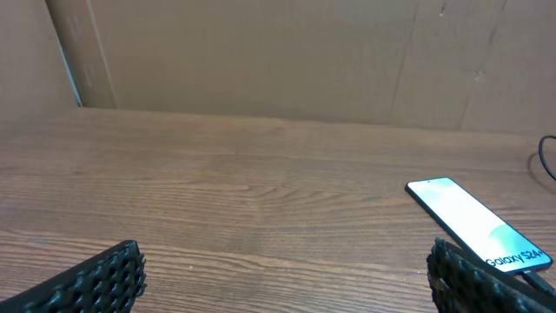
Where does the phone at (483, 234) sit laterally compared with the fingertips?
From here, 23.6 centimeters to the right.
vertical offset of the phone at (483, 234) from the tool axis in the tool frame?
The gripper should go 14.9 centimeters down.
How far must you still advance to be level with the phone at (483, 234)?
18.0 centimeters or so.
